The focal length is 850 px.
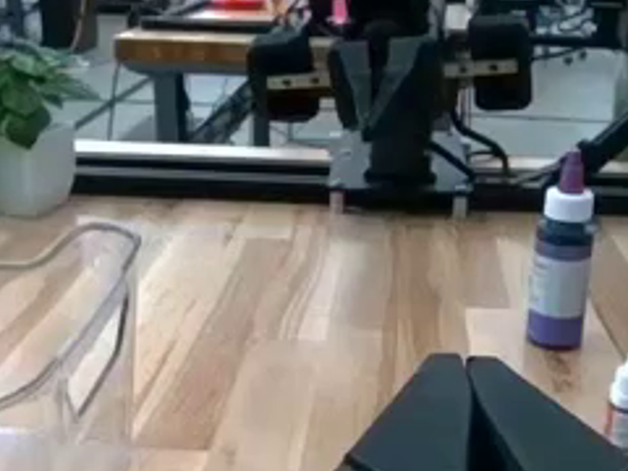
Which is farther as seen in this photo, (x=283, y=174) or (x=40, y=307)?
(x=283, y=174)

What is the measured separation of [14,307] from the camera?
1.828ft

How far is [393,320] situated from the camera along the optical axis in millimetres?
552

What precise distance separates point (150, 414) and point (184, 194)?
1.225 ft

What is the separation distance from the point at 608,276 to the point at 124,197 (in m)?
0.438

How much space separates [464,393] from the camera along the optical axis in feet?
0.300

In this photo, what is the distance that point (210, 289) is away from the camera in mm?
603

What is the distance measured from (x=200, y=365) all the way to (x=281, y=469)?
11.5 cm

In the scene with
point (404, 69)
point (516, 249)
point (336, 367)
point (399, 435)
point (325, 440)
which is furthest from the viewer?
point (516, 249)

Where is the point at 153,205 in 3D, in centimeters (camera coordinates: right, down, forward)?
(-14.0, -2.6, 76.8)

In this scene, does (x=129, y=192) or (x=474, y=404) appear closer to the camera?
(x=474, y=404)

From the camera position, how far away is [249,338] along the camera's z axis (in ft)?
1.739

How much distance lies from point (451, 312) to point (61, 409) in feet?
0.860

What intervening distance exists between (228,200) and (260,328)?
264 mm

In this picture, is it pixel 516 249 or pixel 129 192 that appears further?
pixel 129 192

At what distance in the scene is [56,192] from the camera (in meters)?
0.760

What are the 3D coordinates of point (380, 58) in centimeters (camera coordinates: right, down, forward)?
(4.4, -11.3, 54.4)

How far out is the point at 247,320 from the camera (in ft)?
1.816

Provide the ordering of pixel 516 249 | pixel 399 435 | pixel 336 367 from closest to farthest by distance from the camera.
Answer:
1. pixel 399 435
2. pixel 336 367
3. pixel 516 249

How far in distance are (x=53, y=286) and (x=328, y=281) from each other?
0.609 feet

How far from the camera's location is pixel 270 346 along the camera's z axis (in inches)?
20.56

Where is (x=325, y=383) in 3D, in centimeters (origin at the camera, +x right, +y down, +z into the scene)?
(0.8, 8.4, 48.1)

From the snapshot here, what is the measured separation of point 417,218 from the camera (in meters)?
0.740
